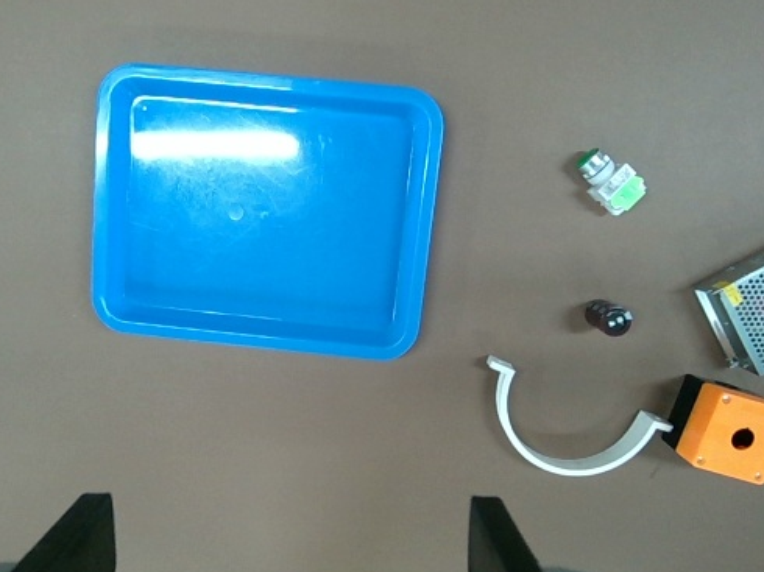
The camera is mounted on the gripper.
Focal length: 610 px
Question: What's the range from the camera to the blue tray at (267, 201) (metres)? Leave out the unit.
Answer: 0.615

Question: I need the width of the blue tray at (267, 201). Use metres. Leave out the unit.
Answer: 0.333

